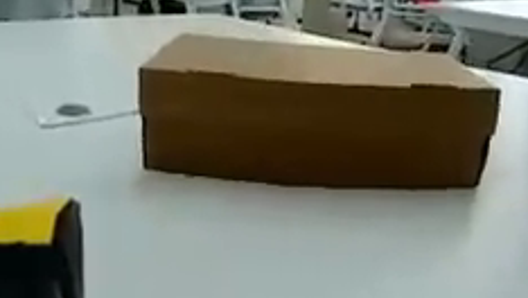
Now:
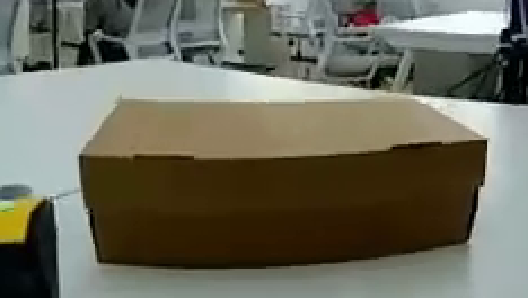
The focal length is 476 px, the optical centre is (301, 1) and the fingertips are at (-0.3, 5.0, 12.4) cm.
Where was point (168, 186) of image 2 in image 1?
[213, 100]
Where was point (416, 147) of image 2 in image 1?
[433, 88]
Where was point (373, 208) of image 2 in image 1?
[392, 141]
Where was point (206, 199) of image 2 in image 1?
[246, 116]
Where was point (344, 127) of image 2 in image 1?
[375, 68]
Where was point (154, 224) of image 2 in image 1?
[198, 135]
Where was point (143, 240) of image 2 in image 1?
[186, 150]
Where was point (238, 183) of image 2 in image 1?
[274, 104]
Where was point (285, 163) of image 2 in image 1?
[316, 89]
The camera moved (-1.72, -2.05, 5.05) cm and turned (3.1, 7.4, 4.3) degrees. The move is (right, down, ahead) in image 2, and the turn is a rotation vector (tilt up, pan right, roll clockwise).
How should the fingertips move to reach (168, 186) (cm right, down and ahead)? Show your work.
Same point in image 1: (213, 100)
Lens distortion: too large to triangulate
Estimated depth: about 29.5 cm
Right of the camera: about -9.0 cm
Down from the camera: about 12.5 cm
Offset = (right, down, depth) - fingertips = (-9.0, 12.5, 29.5) - (-0.3, 5.0, 12.4) = (-8.7, 7.5, 17.1) cm
Would the fingertips close on that exact spot? no
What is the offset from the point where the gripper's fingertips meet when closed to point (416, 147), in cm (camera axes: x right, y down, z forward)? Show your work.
Same point in image 1: (433, 88)
Lens distortion: too large to triangulate
Estimated depth: about 32.2 cm
Right of the camera: about 8.2 cm
Down from the camera: about 10.5 cm
Offset = (right, down, depth) - fingertips = (8.2, 10.5, 32.2) - (-0.3, 5.0, 12.4) = (8.5, 5.5, 19.8) cm
Would the fingertips close on that exact spot? no
